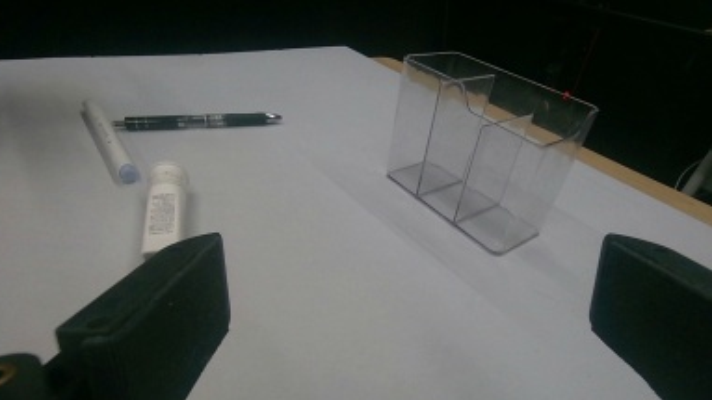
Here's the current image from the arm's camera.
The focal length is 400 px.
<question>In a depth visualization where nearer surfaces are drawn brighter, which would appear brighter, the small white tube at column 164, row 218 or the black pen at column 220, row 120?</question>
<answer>the small white tube</answer>
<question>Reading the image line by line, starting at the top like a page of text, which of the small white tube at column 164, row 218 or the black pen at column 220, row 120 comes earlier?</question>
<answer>the black pen</answer>
